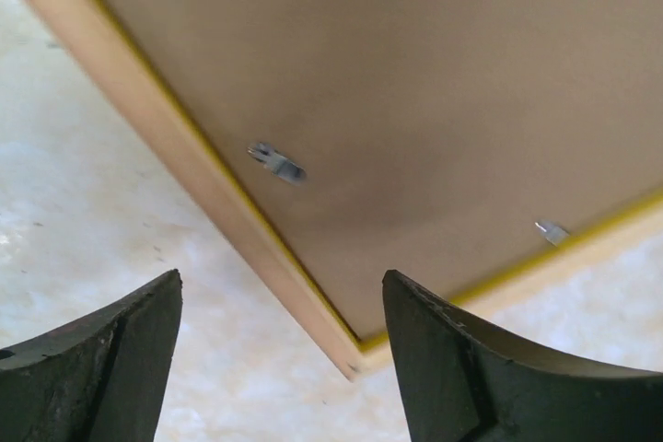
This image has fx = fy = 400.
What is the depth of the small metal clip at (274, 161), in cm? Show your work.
Real size ≈ 2.6 cm
Edge pixels: (252, 145), (302, 182)
Apparent size = √((302 - 252)² + (182 - 145)²) = 62 px
Depth = focal length · real size / apparent size = 400 · 2.6 / 62 = 16.8 cm
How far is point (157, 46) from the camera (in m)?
0.133
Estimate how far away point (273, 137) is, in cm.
15.6
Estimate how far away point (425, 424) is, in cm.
10.4
